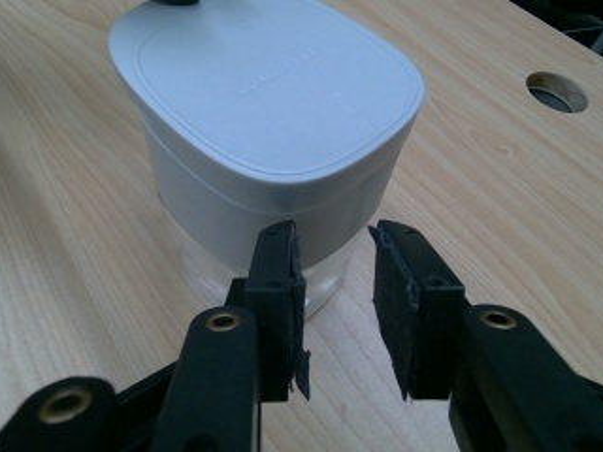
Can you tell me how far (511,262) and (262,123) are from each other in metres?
0.187

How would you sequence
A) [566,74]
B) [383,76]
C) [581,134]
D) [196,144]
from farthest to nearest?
[566,74], [581,134], [383,76], [196,144]

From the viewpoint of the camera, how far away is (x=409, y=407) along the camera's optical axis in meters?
0.181

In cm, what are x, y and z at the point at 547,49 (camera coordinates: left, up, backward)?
(-21.7, 15.6, -35.9)

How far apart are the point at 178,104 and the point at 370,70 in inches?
2.16

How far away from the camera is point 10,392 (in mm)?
166

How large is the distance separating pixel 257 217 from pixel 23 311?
15.4 centimetres

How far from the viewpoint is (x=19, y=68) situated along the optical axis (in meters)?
0.269

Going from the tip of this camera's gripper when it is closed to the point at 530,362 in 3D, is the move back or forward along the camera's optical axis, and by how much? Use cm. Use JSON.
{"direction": "back", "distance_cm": 5.3}

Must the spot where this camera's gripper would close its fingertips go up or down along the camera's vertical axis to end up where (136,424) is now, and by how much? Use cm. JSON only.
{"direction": "down", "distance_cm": 2.3}

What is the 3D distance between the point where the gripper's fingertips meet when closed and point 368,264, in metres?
0.110

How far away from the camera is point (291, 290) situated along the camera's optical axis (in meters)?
0.073

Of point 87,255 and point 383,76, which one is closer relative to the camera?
point 383,76

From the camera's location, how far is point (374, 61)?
12.0 centimetres

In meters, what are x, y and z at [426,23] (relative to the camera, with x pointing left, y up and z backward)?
(-0.110, 0.179, -0.358)

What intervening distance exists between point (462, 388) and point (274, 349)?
34 mm

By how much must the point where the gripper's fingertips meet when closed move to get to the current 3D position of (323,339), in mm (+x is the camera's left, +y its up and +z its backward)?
(-1, -47, -81)

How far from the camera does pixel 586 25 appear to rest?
5.290 feet

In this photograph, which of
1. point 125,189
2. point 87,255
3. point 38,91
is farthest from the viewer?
point 38,91

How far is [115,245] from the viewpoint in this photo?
0.207 m

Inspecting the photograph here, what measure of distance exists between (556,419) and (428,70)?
316mm

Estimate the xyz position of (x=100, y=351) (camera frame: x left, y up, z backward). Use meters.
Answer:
(0.088, -0.055, -0.178)

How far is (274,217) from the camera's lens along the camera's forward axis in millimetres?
90

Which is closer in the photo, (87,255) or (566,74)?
(87,255)

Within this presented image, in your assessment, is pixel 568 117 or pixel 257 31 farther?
pixel 568 117

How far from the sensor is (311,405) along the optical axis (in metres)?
0.177

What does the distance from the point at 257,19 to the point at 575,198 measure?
9.45 inches
